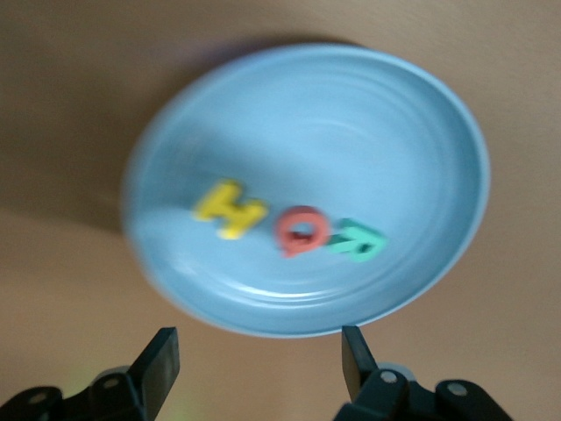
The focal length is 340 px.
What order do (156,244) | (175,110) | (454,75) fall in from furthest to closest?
(156,244) → (454,75) → (175,110)

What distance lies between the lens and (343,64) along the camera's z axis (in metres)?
0.149

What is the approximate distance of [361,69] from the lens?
15.3cm

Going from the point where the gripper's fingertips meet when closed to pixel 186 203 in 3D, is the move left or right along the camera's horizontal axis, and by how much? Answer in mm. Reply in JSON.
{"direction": "left", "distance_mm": 44}

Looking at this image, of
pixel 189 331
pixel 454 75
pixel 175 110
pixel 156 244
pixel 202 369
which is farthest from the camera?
pixel 202 369

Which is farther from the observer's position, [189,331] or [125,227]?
[189,331]

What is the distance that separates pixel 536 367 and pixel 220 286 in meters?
0.362

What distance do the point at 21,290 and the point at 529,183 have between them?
0.346 m

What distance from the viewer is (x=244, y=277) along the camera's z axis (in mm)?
234

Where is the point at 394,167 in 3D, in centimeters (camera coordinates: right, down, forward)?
(6.4, -2.5, 19.5)

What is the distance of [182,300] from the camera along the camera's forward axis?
0.710 ft

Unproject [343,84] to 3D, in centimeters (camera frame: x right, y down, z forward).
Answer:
(2.9, -6.1, 16.2)

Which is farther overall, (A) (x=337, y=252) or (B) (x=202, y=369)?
(B) (x=202, y=369)

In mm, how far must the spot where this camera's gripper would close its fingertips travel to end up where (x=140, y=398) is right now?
64

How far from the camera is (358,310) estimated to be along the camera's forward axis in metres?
0.247

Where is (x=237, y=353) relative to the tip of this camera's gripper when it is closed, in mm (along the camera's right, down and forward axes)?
(-29, 65, 135)

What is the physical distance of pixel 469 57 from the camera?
0.542ft

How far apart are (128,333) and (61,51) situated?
209 millimetres

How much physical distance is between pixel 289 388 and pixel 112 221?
9.79 inches

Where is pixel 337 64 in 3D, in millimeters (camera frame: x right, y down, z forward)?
(24, -65, 149)

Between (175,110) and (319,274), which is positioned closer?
(175,110)

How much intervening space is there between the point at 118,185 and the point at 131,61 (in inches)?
2.71

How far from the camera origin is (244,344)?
0.291m

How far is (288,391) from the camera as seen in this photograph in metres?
0.347

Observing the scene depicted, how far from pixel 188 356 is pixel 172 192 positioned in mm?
176

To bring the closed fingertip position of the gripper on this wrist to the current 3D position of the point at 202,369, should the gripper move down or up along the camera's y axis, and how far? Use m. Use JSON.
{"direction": "down", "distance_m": 0.085}

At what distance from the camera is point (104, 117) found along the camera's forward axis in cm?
16.7
